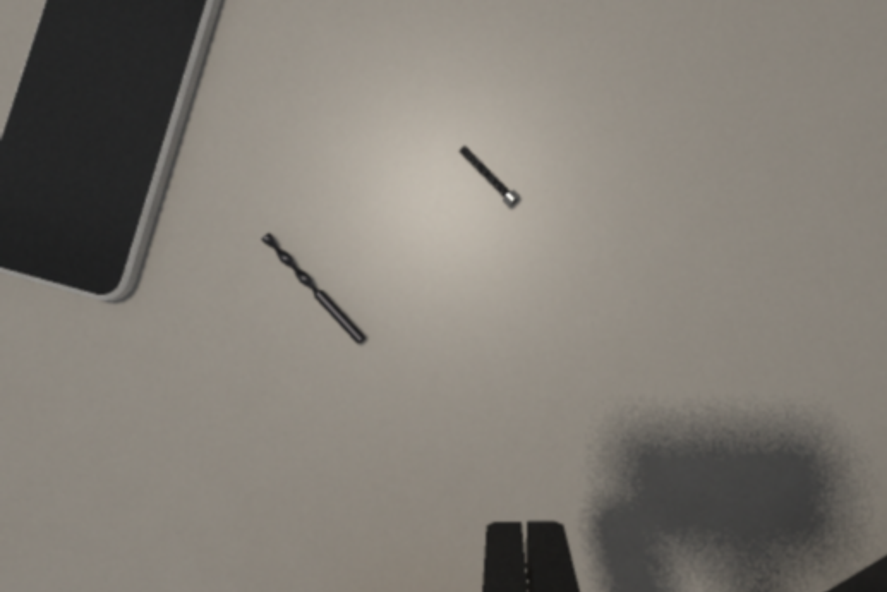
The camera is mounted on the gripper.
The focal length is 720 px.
Operator: how much to move the arm left or right and up or down so it lines up with the phone at (103, 105)
Report lengths in centimetres. Leave out the unit. Positive means right and up.
Robot: (-15.9, +2.6)
Operator: What distance is the phone at (103, 105) from the camera at, in centimetres? Leave out the unit.
Robot: 29.2
Operator: Sideways and up-down adjustment to point the claw at the bolt at (489, 177), in centimetres? Leave out the unit. Use signs: + is right and up.
Robot: (-0.2, +0.6)
Operator: The drill bit at (316, 292): how far in front of the fingers, along the direction the hand points, in centimetres? Leave out the unit.
Robot: 14.5
Operator: In the left-right direction, how far is the drill bit at (316, 292) from the fingers, in centimetres? Leave out the unit. Count right as positive.
Robot: -6.9
Operator: Is the closest approach of the TCP's axis to the spot at (520, 402) within 3 cm? True or false?
Robot: false
